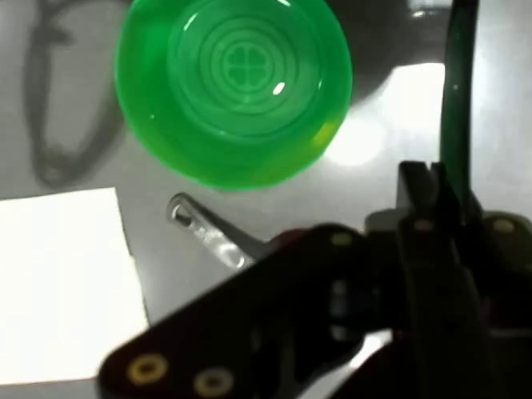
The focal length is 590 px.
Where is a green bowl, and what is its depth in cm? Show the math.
Position in the image: (150, 117)
Endpoints: (125, 17), (341, 125)
Span in pixels = √((341 − 125)² + (125 − 17)²) = 241 px
Actual span ≈ 11.9 cm
Depth = focal length × actual span ÷ span in pixels = 590 × 11.9 ÷ 241 = 29.1 cm
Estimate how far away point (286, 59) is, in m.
0.34
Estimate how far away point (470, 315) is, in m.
0.09
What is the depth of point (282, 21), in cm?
33.0
